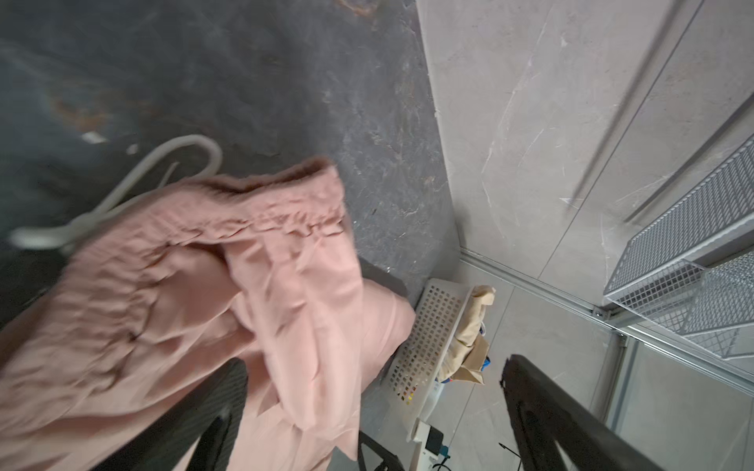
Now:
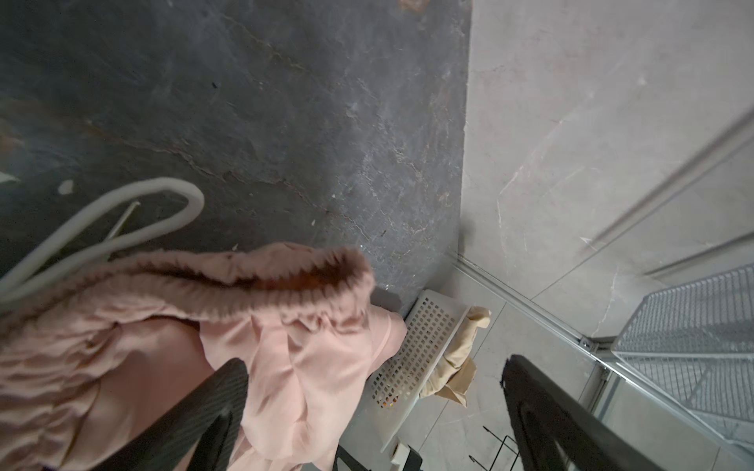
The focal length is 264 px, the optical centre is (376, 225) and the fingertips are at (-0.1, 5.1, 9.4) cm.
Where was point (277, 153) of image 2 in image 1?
[271, 131]
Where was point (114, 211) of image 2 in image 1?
[162, 165]
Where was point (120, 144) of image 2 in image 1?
[164, 120]
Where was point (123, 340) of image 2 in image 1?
[173, 256]
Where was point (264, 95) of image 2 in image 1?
[257, 85]
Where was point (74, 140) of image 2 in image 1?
[137, 116]
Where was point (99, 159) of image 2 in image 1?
[151, 130]
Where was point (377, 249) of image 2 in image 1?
[371, 227]
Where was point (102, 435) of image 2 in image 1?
[165, 318]
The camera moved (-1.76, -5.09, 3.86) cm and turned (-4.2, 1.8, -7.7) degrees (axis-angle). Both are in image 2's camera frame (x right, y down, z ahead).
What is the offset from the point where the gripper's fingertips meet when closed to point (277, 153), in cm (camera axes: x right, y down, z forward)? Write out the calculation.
Match in image 1: (271, 131)
Lens distortion: small
Corrected for the turn = (271, 131) rotated by (4.2, -1.8, 7.7) degrees = (273, 93)
Shift in y = 93 − 153 = -60 px
Pixels from centre = 93 − 225 = -132 px
Depth = (focal length × move down − pixels from centre × move ahead) ÷ shift = (264 × (-5.09) − (-132) × 3.86) ÷ (-60) = (-1343.76 − (-509.52)) ÷ (-60) = -834.24 ÷ (-60) = 13.9 cm
Right of the camera ≈ -5.2 cm
Down from the camera ≈ -3.5 cm
From the fingertips = (right, down, depth) − fingertips = (-5.2, -3.5, 13.9) − (-0.1, 5.1, 9.4) = (-5.1, -8.6, 4.5) cm
If I closed now, would that point be between the fingertips? no
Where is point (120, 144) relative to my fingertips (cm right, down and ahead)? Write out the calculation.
Match in image 1: (164, 120)
Lens distortion: small
Corrected for the turn = (164, 120) rotated by (4.2, -1.8, 7.7) degrees = (160, 64)
Shift in y = 64 − 144 = -80 px
Pixels from centre = 64 − 225 = -161 px
Depth = (focal length × move down − pixels from centre × move ahead) ÷ shift = (264 × (-5.09) − (-161) × 3.86) ÷ (-80) = (-1343.76 − (-621.46)) ÷ (-80) = -722.3 ÷ (-80) = 9.0 cm
Right of the camera ≈ -8.8 cm
Down from the camera ≈ -2.6 cm
From the fingertips = (right, down, depth) − fingertips = (-8.8, -2.6, 9.0) − (-0.1, 5.1, 9.4) = (-8.7, -7.7, -0.4) cm
If I closed now, would that point be between the fingertips? no
